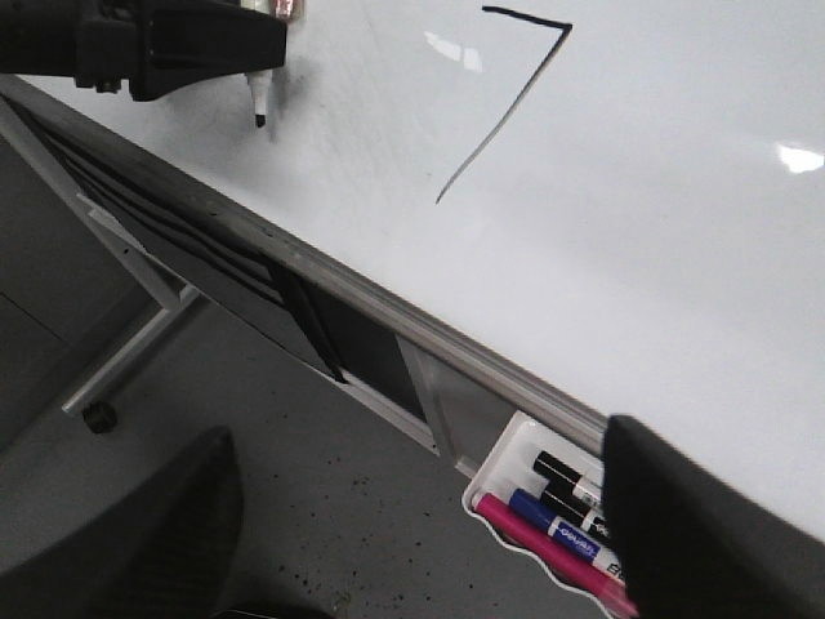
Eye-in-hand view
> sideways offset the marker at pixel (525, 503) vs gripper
right 7.5 centimetres
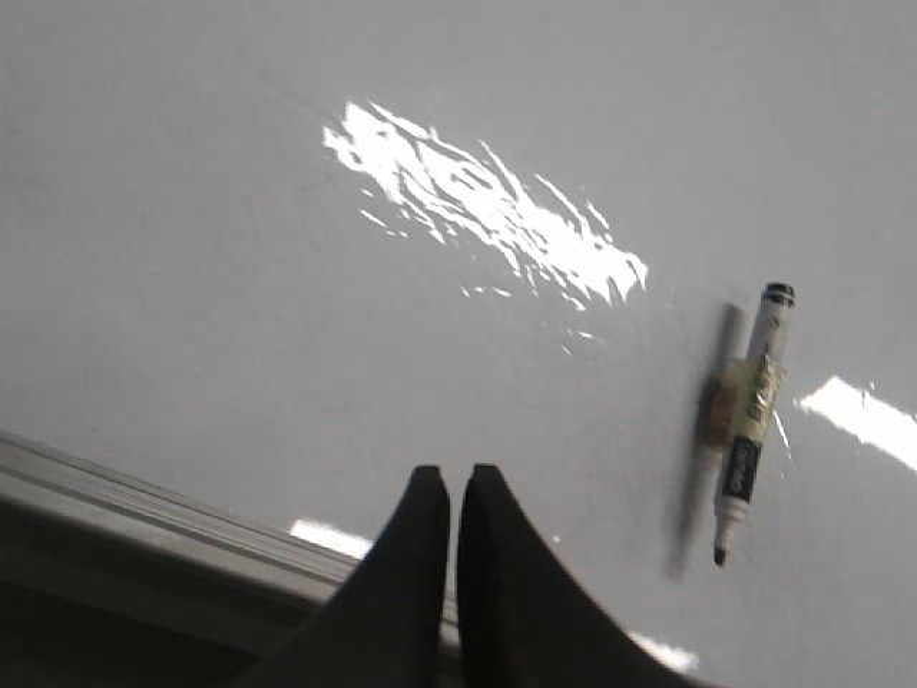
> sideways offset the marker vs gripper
right 14.0 centimetres
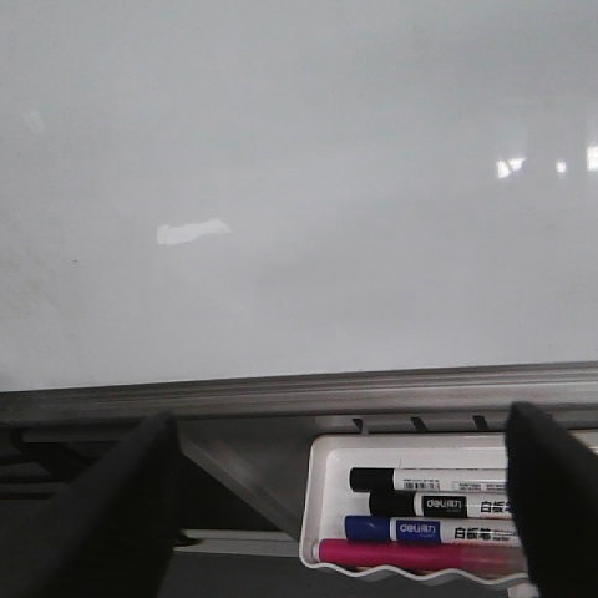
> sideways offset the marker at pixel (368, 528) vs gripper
right 2.0 centimetres
